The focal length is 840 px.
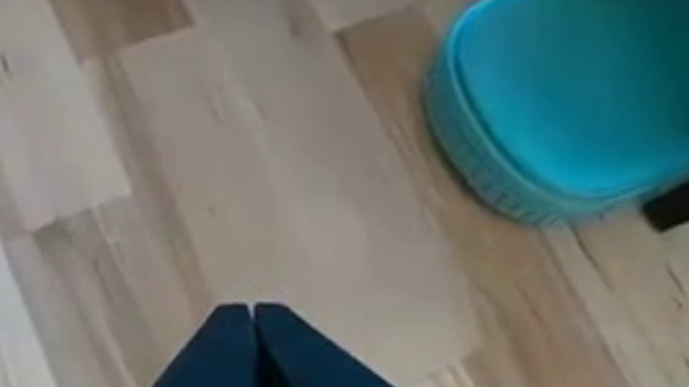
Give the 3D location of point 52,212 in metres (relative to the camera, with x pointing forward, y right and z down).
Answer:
(0.243, -0.088, 0.006)

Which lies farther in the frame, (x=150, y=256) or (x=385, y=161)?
(x=385, y=161)

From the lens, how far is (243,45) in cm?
28.6

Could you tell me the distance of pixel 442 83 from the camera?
278 millimetres

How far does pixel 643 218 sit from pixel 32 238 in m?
0.205

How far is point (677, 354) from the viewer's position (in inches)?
11.55

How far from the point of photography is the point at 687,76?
0.308m

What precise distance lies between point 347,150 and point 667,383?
124mm

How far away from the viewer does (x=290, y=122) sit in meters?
0.281

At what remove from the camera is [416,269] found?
0.275 m

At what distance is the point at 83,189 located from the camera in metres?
0.248

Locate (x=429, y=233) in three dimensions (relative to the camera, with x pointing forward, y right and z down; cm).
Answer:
(28.1, 2.6, 1.3)

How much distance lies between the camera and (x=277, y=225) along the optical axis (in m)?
0.265

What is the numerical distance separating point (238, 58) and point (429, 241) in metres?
0.088

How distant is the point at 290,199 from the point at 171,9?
0.258 feet

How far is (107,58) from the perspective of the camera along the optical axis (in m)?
0.268

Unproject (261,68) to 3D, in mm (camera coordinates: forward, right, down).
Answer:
(285, -29, -42)

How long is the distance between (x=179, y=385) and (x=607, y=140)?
0.232 metres
